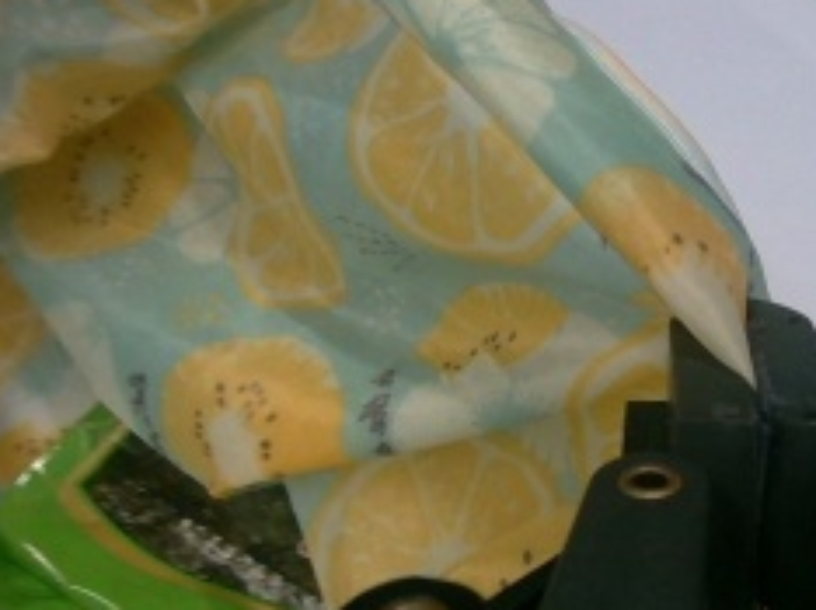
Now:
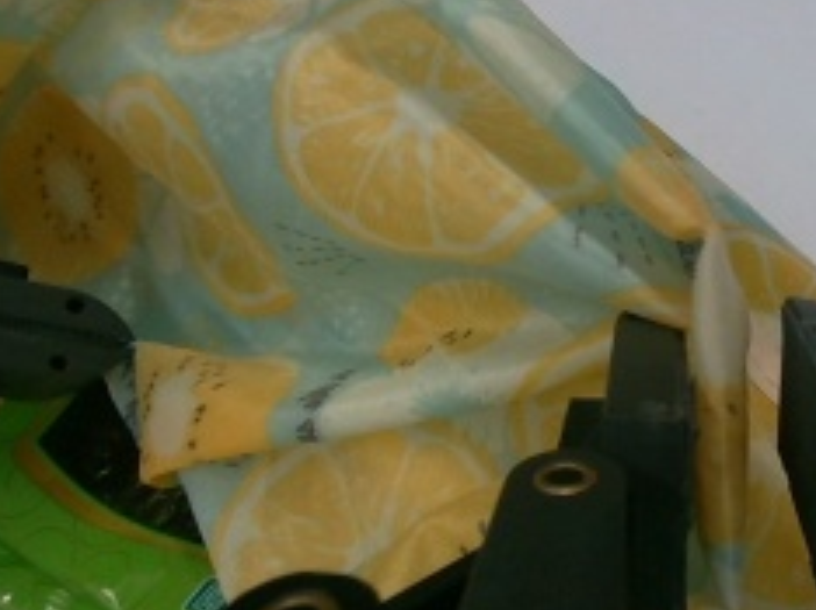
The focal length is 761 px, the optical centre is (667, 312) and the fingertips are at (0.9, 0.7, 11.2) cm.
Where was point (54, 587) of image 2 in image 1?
out of view
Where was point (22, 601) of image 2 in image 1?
out of view
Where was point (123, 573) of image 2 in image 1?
out of view
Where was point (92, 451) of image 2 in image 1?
[130, 496]
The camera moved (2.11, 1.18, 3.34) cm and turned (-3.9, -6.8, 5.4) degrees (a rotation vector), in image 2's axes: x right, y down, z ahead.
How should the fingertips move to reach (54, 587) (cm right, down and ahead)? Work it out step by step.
Same point in image 1: out of view, so can't triangulate
Depth by eye ≈ 14.5 cm
Right of the camera = (x - centre x) * depth / focal length = (54 - 667) * 14.5 / 761 = -11.7 cm
Down from the camera = (y - centre y) * depth / focal length = (587 - 312) * 14.5 / 761 = 5.2 cm
From the fingertips = (right, down, depth) - fingertips = (-11.7, 5.2, 14.5) - (0.9, 0.7, 11.2) = (-12.6, 4.5, 3.3) cm
Between the fingers? no
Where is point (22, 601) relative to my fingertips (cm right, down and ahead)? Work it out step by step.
Same point in image 1: out of view, so can't triangulate
Depth by eye ≈ 14.5 cm
Right of the camera = (x - centre x) * depth / focal length = (22 - 667) * 14.5 / 761 = -12.3 cm
Down from the camera = (y - centre y) * depth / focal length = (601 - 312) * 14.5 / 761 = 5.5 cm
From the fingertips = (right, down, depth) - fingertips = (-12.3, 5.5, 14.5) - (0.9, 0.7, 11.2) = (-13.2, 4.8, 3.3) cm
Between the fingers? no
